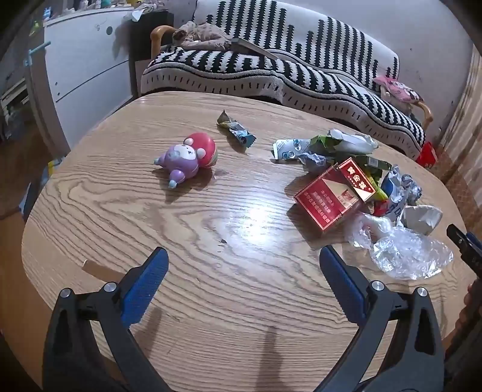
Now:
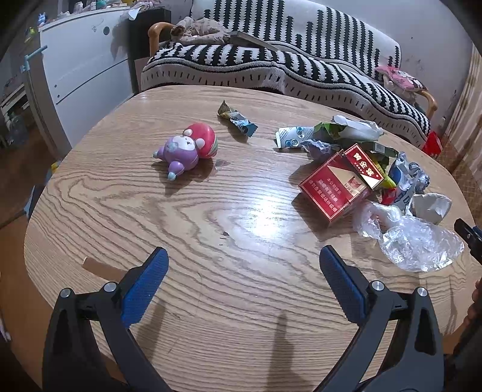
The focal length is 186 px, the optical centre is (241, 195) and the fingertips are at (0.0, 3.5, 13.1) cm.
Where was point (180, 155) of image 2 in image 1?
[181, 164]
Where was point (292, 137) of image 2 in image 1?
[289, 149]
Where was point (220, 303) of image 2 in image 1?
[217, 306]
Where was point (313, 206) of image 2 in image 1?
[307, 216]
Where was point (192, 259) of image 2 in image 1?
[191, 264]
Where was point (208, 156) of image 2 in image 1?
[208, 166]
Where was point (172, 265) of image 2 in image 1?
[172, 270]
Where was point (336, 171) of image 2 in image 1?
[330, 183]
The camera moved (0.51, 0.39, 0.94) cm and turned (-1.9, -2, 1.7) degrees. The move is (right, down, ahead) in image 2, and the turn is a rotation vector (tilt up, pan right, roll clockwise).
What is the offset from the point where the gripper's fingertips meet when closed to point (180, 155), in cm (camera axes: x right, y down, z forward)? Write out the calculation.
Match in image 1: (181, 164)
Lens distortion: small
With the camera's turn undone = (181, 164) rotated by (1.9, 2, -1.7) degrees = (187, 160)
Disparity in x = 187 - 180 = 7 px, too small to triangulate
Estimated depth ≈ 19.4 cm
Right of the camera ≈ -6.7 cm
Down from the camera ≈ -4.4 cm
Offset = (right, down, depth) - fingertips = (-6.7, -4.4, 19.4) - (0.0, 3.5, 13.1) = (-6.7, -7.9, 6.3) cm
Is that point where the fingertips would close? no
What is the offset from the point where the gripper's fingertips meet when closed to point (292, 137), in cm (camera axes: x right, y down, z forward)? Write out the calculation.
Match in image 1: (289, 149)
Lens distortion: small
With the camera's turn undone = (289, 149) rotated by (1.9, 2, -1.7) degrees = (295, 140)
Disparity in x = 295 - 292 = 3 px, too small to triangulate
Estimated depth ≈ 25.7 cm
Right of the camera ≈ 7.4 cm
Down from the camera ≈ -8.5 cm
Offset = (right, down, depth) - fingertips = (7.4, -8.5, 25.7) - (0.0, 3.5, 13.1) = (7.4, -12.0, 12.6) cm
Is that point where the fingertips would close? no
